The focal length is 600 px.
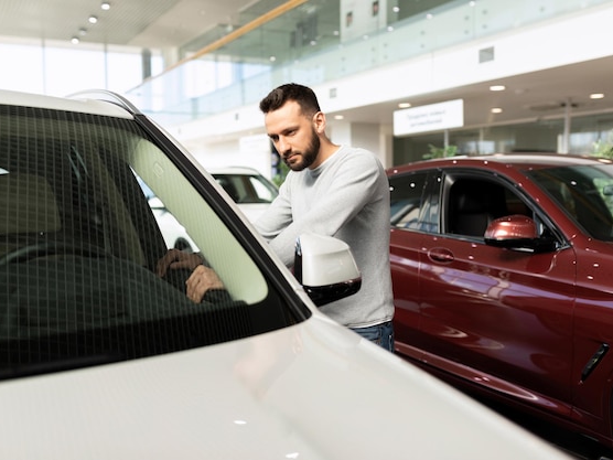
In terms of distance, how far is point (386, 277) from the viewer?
217 centimetres

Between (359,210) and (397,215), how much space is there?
2.18m

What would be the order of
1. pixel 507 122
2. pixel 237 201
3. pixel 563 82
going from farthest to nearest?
pixel 507 122, pixel 563 82, pixel 237 201

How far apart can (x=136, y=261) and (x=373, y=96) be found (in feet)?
39.2

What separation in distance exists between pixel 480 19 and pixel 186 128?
15137 mm

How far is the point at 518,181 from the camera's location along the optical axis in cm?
341

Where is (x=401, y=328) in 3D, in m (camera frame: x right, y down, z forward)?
(0.61, 0.63, 3.85)

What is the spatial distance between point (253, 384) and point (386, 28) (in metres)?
12.3

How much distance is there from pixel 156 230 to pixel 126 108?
0.38m

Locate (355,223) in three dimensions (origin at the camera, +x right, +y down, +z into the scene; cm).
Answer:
(18, -2, 216)

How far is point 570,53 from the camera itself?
8.67 meters

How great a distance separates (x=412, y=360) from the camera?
390 cm

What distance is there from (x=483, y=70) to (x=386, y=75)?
2702 millimetres

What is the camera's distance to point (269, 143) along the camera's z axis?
52.1 feet

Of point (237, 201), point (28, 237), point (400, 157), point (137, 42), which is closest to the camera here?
point (28, 237)

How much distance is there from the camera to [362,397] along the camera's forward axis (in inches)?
41.8

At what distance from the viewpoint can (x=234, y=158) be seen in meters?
24.4

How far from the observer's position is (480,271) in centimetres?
337

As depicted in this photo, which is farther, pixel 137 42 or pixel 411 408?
pixel 137 42

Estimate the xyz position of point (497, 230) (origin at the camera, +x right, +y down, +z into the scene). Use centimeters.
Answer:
(99, 0, 314)

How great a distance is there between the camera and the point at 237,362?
44.6 inches

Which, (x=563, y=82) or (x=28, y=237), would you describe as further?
(x=563, y=82)

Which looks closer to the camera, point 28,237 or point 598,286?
point 28,237
